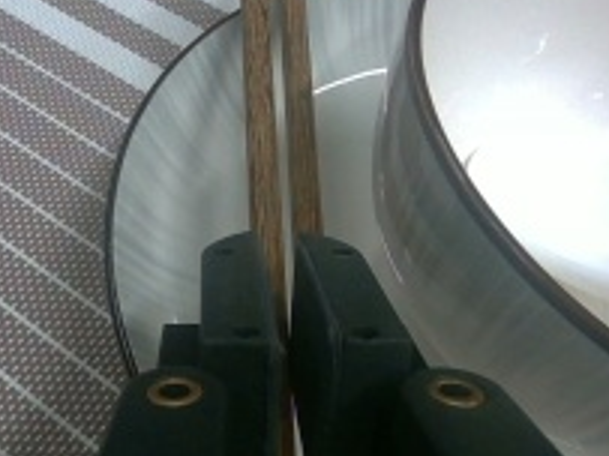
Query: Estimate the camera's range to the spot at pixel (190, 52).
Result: 158 millimeters
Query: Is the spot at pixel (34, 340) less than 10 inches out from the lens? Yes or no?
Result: yes
